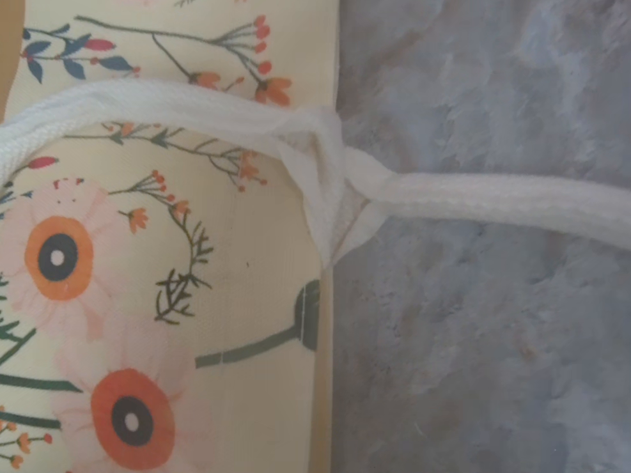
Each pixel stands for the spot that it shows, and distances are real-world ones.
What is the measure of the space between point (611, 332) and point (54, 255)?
6.04 inches

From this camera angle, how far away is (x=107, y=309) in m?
0.126

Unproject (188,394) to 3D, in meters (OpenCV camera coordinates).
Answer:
(-0.038, 0.044, 0.119)

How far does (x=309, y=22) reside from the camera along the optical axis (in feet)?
0.436

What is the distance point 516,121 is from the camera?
0.110 meters

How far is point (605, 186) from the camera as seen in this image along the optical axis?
100mm

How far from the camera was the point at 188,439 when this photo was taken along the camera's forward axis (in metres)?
0.117

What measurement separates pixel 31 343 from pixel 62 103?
7.4 cm

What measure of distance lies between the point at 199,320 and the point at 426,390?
0.066 m

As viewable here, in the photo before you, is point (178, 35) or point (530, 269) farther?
point (178, 35)

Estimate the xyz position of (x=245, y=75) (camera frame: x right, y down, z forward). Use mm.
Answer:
(-22, -44, 134)

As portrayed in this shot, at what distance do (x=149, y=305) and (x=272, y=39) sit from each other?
0.272 feet

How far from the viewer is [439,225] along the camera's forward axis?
0.115 metres

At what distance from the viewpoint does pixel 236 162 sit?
12.7cm

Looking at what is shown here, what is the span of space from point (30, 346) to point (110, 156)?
63mm

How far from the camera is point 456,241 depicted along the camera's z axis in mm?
113

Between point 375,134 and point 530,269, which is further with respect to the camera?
point 375,134

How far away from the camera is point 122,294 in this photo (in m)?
0.125

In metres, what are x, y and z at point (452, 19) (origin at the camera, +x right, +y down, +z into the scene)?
(0.034, -0.051, 0.120)

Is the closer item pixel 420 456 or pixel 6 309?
pixel 420 456

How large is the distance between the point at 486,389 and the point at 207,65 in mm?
118
